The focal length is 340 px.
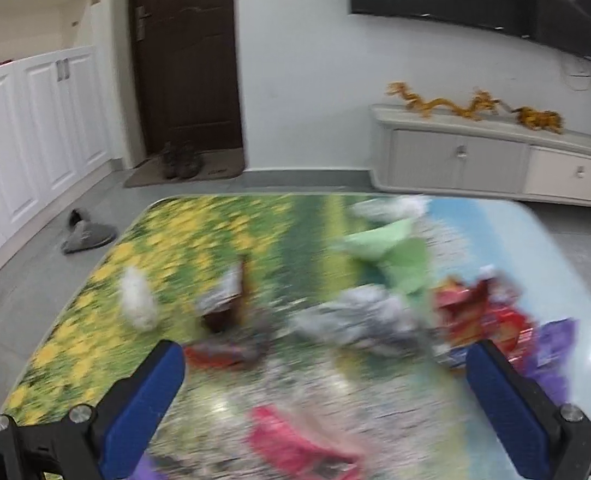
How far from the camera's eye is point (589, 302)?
24.9cm

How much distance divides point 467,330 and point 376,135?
1227 millimetres

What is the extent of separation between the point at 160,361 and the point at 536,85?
1757 millimetres

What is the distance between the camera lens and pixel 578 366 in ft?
0.630

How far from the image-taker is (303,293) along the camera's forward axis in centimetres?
30.9

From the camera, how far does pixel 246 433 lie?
19.4cm

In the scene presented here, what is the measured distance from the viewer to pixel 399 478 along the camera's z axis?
158mm

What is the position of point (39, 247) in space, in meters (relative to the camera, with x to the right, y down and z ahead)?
(-1.302, 0.032, 1.327)

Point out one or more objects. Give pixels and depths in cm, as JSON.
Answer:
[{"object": "table", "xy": [522, 226], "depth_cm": 38.0}]

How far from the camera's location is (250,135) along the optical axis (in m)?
1.541

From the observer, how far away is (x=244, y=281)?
0.301 meters

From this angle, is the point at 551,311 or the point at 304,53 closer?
the point at 551,311

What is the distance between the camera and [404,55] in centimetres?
122.3

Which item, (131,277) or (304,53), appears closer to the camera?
(131,277)

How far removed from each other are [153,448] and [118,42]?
7.794 feet

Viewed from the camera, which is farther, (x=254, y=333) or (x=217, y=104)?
(x=217, y=104)

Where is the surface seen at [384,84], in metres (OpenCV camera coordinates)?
(0.374, -0.680, 1.309)

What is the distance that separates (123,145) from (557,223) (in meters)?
2.616
